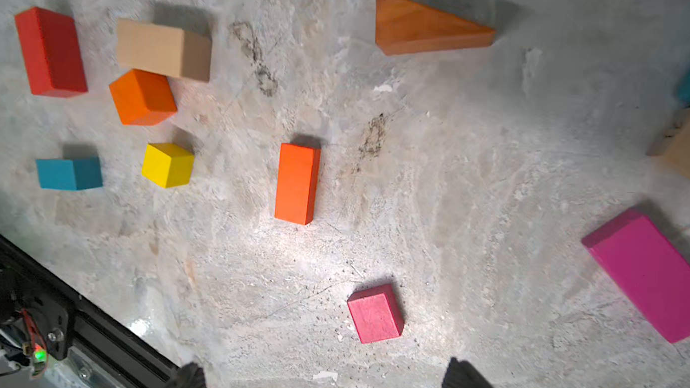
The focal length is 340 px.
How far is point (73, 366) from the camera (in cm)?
36.4
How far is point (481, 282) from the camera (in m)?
0.211
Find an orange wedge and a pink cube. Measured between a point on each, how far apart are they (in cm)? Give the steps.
Orange wedge: pixel (423, 24), depth ≈ 18.0 cm
Pink cube: pixel (376, 314), depth ≈ 22.6 cm
Difference in the image plane ≈ 15.7 cm
Depth difference = 22.6 - 18.0 = 4.6 cm
Total distance = √(difference in the image plane² + depth difference²) = √(15.7² + 4.6²) = 16.4 cm
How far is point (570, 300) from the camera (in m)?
0.197
